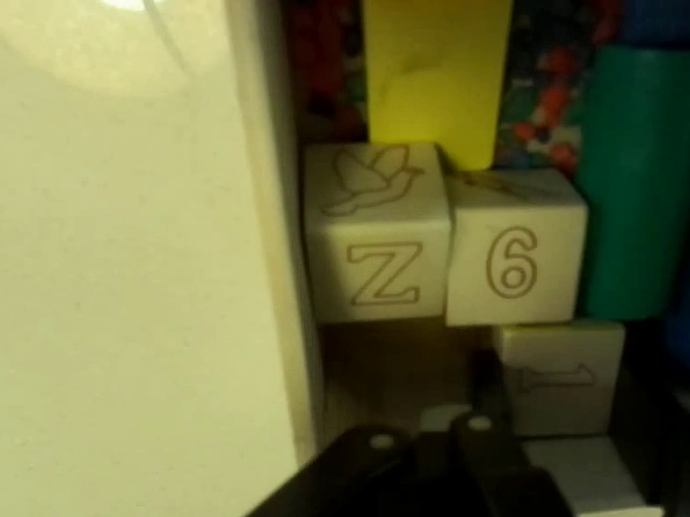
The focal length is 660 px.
Prompt: Would a 5 centimetres slot accommodate the white block seen at <378, 224> widthwise? True or false?
Response: true

Prompt: I need the actual distance from the yellow block seen at <434, 39> to the white block seen at <378, 224>, not the on-screen one.
Response: ~4.2 centimetres

